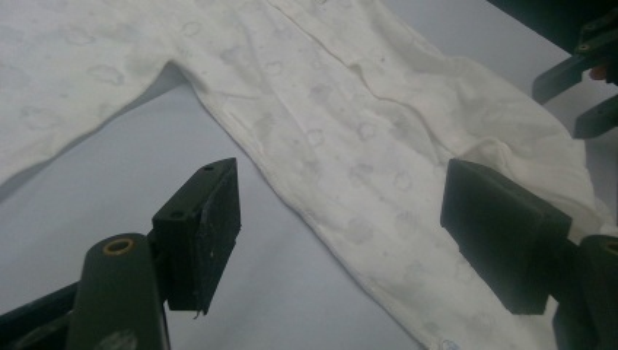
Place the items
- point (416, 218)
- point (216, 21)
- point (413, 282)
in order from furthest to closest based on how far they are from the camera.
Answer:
point (216, 21) → point (416, 218) → point (413, 282)

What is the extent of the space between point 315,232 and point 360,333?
5.5 centimetres

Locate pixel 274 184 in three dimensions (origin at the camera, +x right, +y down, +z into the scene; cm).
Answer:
(-2.0, 0.5, 18.2)

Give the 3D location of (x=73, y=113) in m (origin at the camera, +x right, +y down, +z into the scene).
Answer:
(-0.127, -0.034, 0.170)

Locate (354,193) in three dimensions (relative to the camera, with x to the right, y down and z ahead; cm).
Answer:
(2.8, 1.1, 19.3)

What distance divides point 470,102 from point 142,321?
0.26 metres

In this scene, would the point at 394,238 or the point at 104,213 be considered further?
the point at 394,238

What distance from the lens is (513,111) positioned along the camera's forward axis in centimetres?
22.8

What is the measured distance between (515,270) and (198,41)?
228 mm

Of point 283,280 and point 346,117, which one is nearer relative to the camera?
point 283,280

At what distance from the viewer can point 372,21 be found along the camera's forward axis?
29.7 cm

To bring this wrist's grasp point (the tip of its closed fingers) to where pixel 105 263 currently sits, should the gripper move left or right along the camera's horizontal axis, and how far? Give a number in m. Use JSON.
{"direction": "left", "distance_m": 0.051}

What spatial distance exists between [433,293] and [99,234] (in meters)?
0.17

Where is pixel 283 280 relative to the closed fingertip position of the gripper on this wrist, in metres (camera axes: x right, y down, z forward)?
(-0.023, 0.051, 0.046)

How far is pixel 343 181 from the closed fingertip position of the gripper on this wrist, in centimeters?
8.5

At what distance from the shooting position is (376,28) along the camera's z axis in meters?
0.29

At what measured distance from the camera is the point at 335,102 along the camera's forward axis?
0.736 ft

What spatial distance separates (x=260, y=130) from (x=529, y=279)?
155 mm

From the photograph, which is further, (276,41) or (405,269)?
(276,41)

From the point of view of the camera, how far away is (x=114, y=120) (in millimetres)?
175

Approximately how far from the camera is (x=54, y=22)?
19.6 cm

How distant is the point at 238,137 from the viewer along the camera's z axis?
0.624 feet

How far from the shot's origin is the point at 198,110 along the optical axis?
19.5 cm

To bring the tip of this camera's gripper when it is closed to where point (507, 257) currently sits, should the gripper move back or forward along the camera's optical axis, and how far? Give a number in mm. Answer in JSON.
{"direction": "back", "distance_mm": 35}

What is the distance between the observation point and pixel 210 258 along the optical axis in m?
0.08

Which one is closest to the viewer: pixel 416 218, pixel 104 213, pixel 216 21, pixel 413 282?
pixel 104 213

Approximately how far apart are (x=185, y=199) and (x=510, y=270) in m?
0.08
